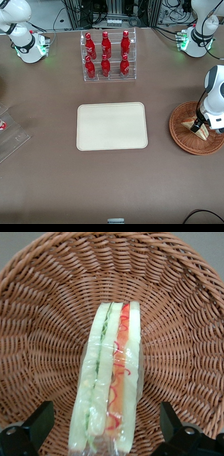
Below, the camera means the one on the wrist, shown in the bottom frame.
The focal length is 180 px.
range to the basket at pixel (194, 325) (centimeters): 21.3
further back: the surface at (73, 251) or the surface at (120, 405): surface at (73, 251)
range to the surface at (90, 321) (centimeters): 23.4
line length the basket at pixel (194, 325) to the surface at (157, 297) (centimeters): 5.6
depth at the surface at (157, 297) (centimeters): 22.1
